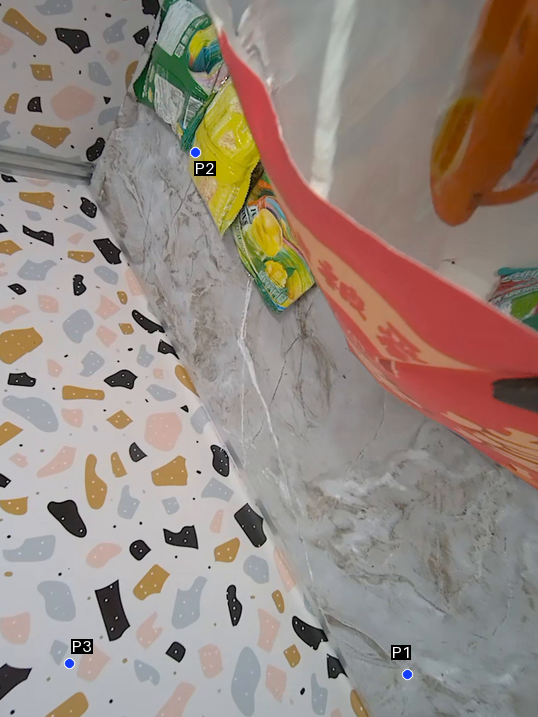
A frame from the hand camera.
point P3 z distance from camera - 16 inches
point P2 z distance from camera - 19 inches
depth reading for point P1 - 17 inches
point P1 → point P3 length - 13 inches
